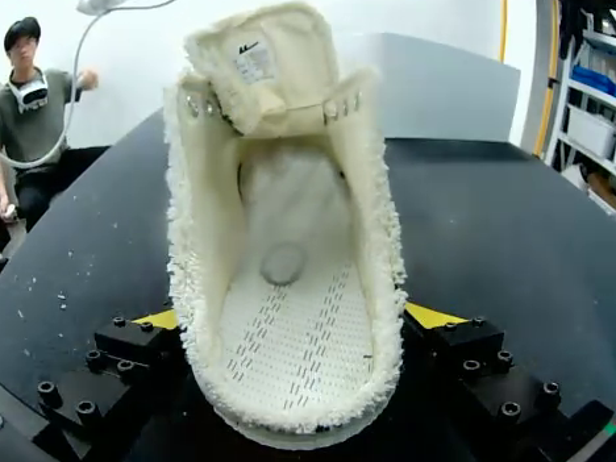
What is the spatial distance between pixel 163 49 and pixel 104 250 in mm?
1472

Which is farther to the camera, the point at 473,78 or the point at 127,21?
the point at 127,21

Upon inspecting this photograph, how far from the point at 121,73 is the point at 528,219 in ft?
5.686

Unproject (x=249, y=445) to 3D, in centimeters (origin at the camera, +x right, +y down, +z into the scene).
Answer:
(-2.0, 7.6, 7.5)

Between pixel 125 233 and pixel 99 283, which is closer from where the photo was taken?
pixel 99 283

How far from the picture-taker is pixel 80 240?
0.160 meters

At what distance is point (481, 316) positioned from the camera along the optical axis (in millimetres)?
121

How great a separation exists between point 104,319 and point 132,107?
159.1cm

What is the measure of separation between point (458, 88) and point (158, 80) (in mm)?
1465

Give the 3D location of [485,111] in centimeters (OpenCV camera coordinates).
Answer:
(28.6, -18.5, 34.8)

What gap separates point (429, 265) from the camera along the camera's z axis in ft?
0.507

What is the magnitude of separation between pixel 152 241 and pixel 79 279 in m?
0.059

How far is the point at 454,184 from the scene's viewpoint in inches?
9.52

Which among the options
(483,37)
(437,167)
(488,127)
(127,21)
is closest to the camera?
(437,167)

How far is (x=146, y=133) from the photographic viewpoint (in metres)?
0.378

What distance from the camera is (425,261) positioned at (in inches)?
6.20

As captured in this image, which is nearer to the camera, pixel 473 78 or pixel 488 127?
pixel 473 78

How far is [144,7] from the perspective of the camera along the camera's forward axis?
0.900 m

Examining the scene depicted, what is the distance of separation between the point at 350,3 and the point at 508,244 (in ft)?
5.125

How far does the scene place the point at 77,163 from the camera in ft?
3.099

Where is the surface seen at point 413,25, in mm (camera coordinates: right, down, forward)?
(639, -1192, 1218)

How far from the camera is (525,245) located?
0.545 feet

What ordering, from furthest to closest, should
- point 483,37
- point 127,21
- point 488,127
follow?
1. point 483,37
2. point 127,21
3. point 488,127
